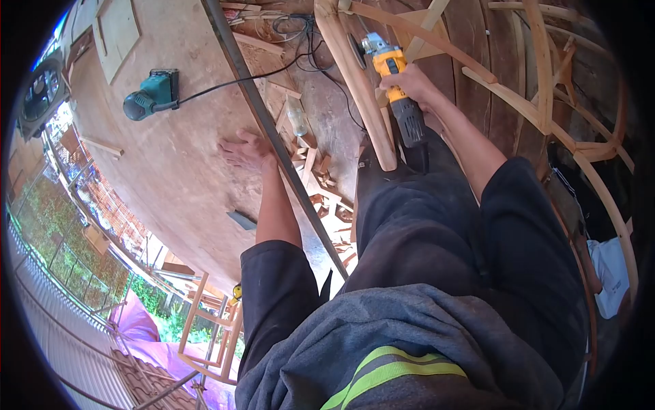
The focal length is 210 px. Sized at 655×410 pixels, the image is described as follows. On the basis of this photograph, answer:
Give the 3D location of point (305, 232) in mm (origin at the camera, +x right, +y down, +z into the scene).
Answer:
(-83, 106, 717)

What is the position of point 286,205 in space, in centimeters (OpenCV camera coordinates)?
(-8.6, 0.7, 41.2)

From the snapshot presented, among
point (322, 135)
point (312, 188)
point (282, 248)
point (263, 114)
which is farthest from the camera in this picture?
point (312, 188)

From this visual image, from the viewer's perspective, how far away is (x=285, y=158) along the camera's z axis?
0.544 m

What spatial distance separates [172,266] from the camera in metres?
2.123

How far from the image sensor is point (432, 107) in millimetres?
325

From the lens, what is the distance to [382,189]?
2.106 feet

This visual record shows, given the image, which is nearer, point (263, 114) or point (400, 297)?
point (400, 297)

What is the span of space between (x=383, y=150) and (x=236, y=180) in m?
0.425

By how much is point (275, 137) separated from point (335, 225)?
1305mm

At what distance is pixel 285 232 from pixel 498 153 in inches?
15.51

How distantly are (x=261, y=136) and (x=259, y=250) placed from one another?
0.266 m

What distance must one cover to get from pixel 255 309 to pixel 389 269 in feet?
0.647

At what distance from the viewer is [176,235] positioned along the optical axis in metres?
0.917

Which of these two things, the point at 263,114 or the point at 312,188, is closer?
the point at 263,114

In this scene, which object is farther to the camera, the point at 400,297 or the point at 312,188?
the point at 312,188

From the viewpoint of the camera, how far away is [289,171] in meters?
0.561

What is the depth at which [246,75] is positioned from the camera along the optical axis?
38.8cm

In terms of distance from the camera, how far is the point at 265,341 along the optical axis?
0.225 meters

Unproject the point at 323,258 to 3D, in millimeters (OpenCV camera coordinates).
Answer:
(-26, 233, 840)

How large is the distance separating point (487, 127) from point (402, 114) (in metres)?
1.142

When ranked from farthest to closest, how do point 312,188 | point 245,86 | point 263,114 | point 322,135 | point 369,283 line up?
point 312,188, point 322,135, point 263,114, point 245,86, point 369,283

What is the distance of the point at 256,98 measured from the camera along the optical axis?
0.427 metres
